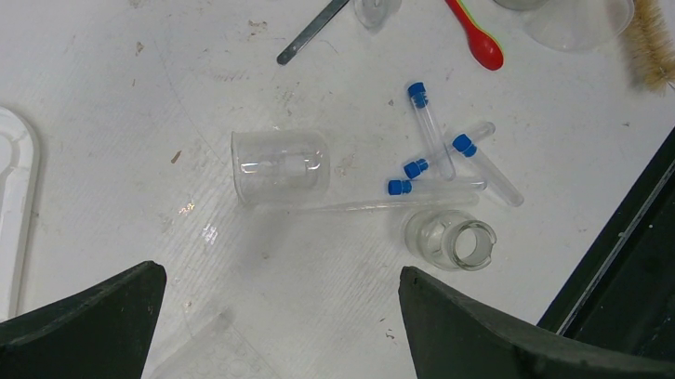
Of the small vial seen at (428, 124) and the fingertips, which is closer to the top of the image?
the small vial seen at (428, 124)

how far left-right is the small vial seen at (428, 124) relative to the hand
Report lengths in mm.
117 to the right

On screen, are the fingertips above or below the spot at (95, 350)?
above

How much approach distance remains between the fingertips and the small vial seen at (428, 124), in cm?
20.2

